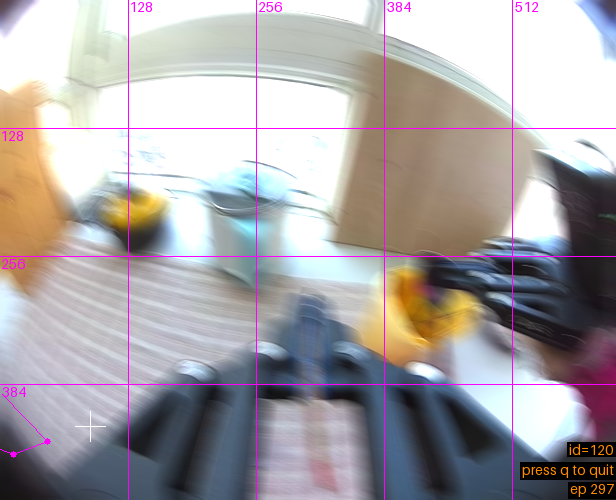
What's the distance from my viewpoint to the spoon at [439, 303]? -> 17.3cm
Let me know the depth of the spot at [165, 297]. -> 35.6cm
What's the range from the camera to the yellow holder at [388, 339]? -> 27.3cm
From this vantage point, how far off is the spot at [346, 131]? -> 43.2cm
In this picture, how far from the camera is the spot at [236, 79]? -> 41.7cm
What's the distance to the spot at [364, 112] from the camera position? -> 37.9cm
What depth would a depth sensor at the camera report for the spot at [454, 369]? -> 33.7cm
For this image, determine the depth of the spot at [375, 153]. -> 42.3cm
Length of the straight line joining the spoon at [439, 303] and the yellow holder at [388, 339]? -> 12.2cm
